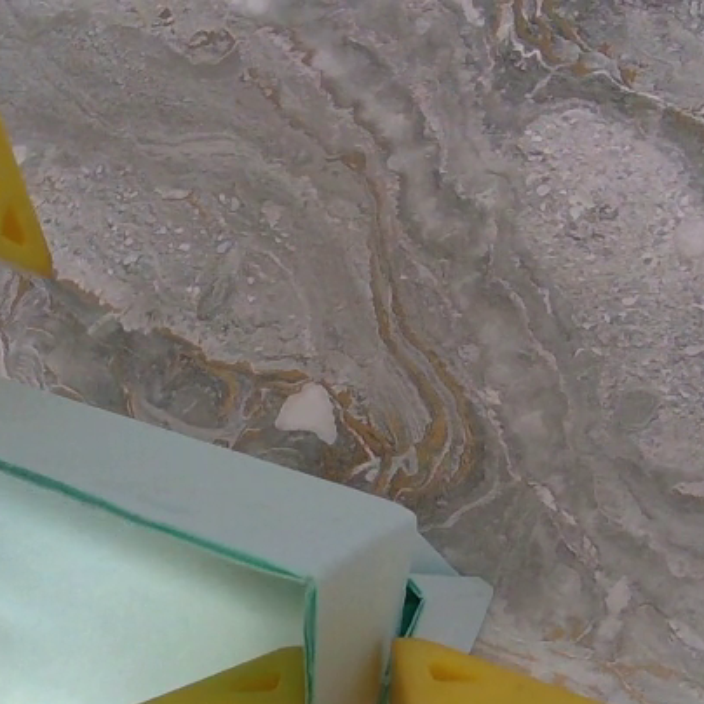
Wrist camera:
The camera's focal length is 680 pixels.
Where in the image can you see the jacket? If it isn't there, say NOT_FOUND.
NOT_FOUND
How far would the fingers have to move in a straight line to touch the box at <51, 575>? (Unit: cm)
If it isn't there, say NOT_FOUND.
Around 5.2cm.
